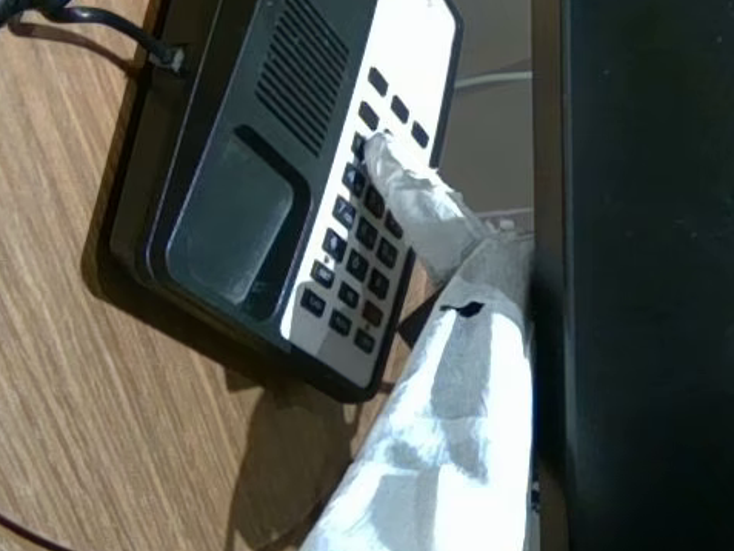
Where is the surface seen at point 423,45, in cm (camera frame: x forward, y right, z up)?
(48.9, 2.9, 10.9)

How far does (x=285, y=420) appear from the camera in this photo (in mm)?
454

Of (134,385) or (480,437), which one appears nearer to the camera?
(480,437)

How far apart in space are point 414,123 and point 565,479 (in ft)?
1.308

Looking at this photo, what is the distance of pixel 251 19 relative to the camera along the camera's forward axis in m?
0.377

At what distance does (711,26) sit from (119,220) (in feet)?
0.970

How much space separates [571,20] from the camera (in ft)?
0.309

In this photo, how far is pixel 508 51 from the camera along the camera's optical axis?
3.015 feet

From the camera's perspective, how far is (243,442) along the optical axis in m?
0.430

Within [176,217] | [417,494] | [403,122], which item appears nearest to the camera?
[417,494]

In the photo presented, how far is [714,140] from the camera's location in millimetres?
91

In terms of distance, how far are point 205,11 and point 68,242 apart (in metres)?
0.097

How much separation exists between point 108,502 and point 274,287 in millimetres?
96

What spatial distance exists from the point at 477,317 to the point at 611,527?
0.024 meters

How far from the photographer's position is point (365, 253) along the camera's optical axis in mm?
447

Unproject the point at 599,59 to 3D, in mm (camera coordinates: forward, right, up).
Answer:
(94, 22, 21)

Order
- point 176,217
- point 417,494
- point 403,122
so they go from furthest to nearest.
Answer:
point 403,122 > point 176,217 > point 417,494

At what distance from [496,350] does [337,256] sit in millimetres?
342

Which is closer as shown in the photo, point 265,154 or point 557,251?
point 557,251

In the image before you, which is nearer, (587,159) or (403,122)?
(587,159)

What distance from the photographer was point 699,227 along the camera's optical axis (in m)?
0.091

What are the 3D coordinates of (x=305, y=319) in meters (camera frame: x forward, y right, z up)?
(0.413, -0.022, -0.018)

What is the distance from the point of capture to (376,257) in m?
0.454
